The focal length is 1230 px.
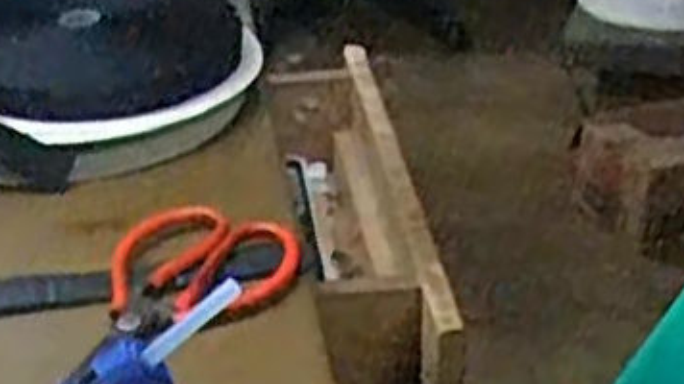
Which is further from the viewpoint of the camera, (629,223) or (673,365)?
(629,223)

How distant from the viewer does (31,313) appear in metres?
0.637

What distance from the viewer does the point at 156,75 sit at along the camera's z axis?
88.9 centimetres

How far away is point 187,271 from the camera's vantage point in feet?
2.171

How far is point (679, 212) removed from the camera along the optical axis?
1796mm

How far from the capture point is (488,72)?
253.9 centimetres

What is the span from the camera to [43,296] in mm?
649

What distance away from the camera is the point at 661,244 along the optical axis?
5.927ft

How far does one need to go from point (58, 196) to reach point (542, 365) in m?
1.346

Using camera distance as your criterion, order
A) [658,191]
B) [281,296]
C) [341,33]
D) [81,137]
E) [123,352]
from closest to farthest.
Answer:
[123,352] < [281,296] < [81,137] < [658,191] < [341,33]

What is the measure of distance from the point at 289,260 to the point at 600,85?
1.777 meters

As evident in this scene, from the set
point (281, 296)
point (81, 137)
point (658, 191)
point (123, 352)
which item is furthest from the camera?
point (658, 191)

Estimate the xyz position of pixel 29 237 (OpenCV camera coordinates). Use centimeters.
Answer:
(-18.2, 2.6, 70.4)

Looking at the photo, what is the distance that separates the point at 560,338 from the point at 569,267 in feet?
0.419

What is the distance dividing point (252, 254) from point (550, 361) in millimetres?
1356

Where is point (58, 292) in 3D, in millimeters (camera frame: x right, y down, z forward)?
(-153, 54, 651)

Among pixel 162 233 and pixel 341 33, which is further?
pixel 341 33

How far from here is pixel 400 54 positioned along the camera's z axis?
277.9 cm

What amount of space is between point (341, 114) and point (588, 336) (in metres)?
1.084

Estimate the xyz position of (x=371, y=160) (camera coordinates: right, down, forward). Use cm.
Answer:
(2.0, -2.2, 86.1)

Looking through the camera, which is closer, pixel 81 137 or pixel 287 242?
pixel 287 242

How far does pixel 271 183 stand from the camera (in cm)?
81.1

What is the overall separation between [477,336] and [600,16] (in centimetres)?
58.7
